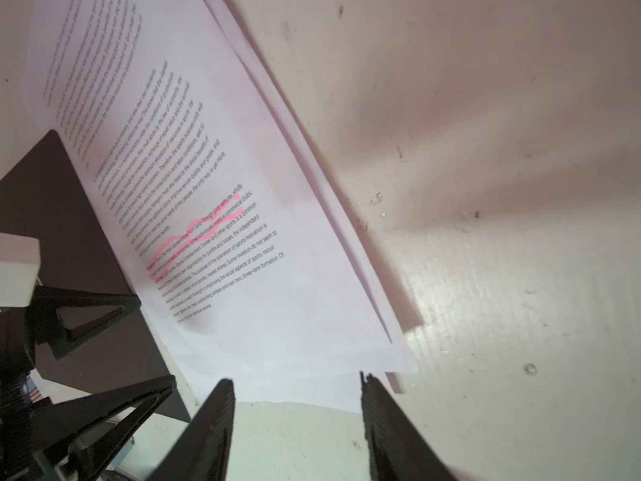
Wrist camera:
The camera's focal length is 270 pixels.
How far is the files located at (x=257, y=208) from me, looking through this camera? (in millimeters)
I'd estimate 158mm.
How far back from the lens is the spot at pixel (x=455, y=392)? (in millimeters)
Roughly 150mm.
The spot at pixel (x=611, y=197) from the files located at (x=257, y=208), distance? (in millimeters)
approx 148mm
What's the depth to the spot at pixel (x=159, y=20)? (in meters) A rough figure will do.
Somewhere near 0.14m.
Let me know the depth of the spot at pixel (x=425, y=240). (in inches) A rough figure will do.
That's 5in.
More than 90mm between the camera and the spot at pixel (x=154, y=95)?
Yes
